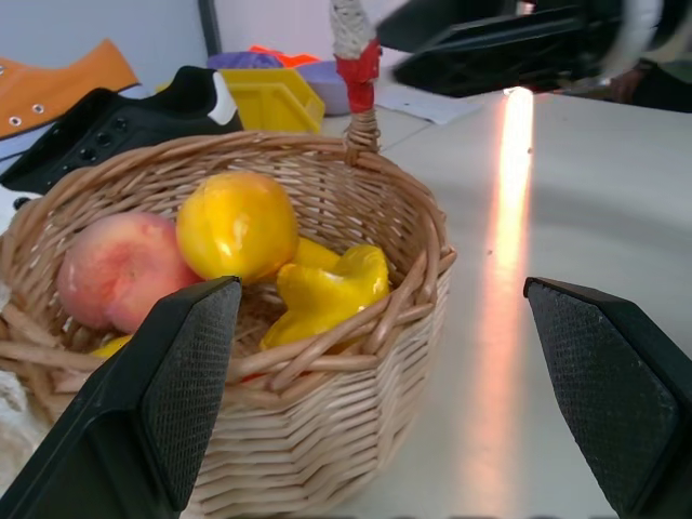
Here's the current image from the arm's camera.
Q: Checking: how far is point (x=355, y=382) from my camera right now (centimetres)?
A: 14.6
Q: Checking: how far is point (x=441, y=240) from my camera right now (centimetres)?
A: 18.1
Q: Checking: how far is point (x=263, y=451) from my camera right now (centimetres)?
A: 14.6
Q: Checking: how far is point (x=128, y=197) from my camera right now (centimetres)?
A: 23.8
Q: Checking: how far is point (x=486, y=65) from my camera right now (centimetres)?
A: 17.6
